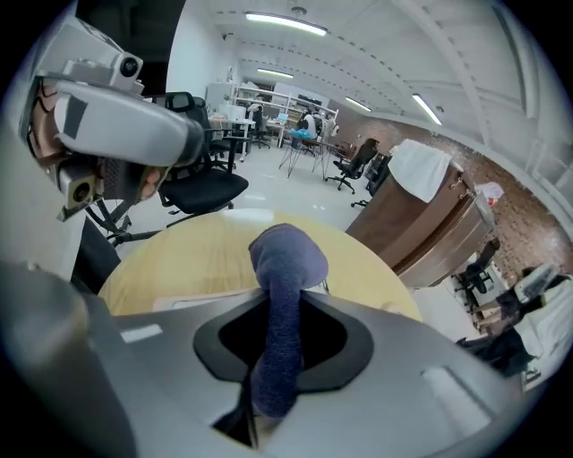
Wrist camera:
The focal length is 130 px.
<question>Camera-wise, pixel [288, 190] or pixel [285, 281], which is closer? Use a full sentence.</question>
<answer>In the comparison between pixel [288, 190] and pixel [285, 281], the closer to the camera is pixel [285, 281].</answer>
<question>What's the depth of pixel [333, 288] in this frame? Use a full sentence.</question>
<answer>Pixel [333, 288] lies at roughly 21.0 cm from the camera.</answer>
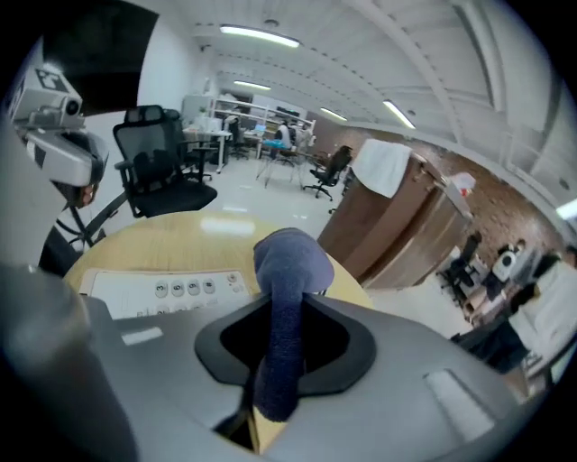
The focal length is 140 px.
<question>Camera-wise, pixel [227, 120] or pixel [375, 170], which is closer? Use a full sentence.</question>
<answer>In the comparison between pixel [227, 120] and pixel [375, 170], the closer to the camera is pixel [375, 170].</answer>
<question>What's the depth of pixel [397, 311] in this frame? Use a full sentence.</question>
<answer>Pixel [397, 311] lies at roughly 97.0 cm from the camera.</answer>
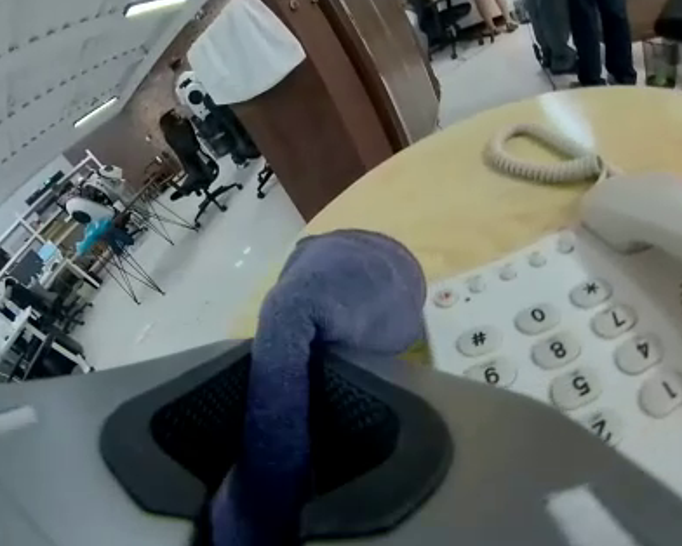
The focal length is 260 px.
<question>Camera-wise, pixel [110, 355] or pixel [456, 232], which is closer? Use a full sentence.</question>
<answer>In the comparison between pixel [110, 355] and pixel [456, 232], the closer to the camera is pixel [456, 232].</answer>
<question>What's the depth of pixel [508, 364] in this frame? Use a full sentence.</question>
<answer>Pixel [508, 364] lies at roughly 10.5 cm from the camera.</answer>
